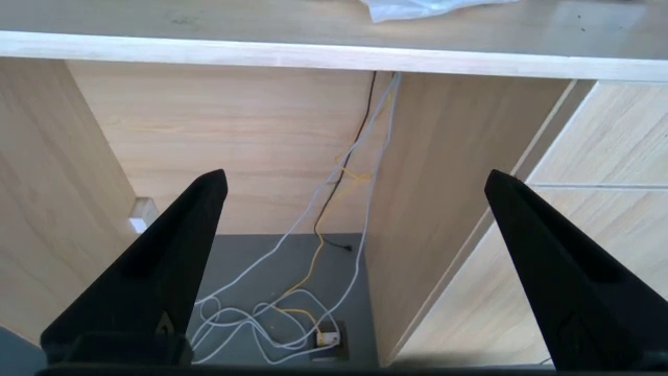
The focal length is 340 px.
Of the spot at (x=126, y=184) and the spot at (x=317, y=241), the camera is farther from the spot at (x=317, y=241).
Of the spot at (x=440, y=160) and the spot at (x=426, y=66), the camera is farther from the spot at (x=440, y=160).
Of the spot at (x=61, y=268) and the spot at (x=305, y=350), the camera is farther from the spot at (x=305, y=350).
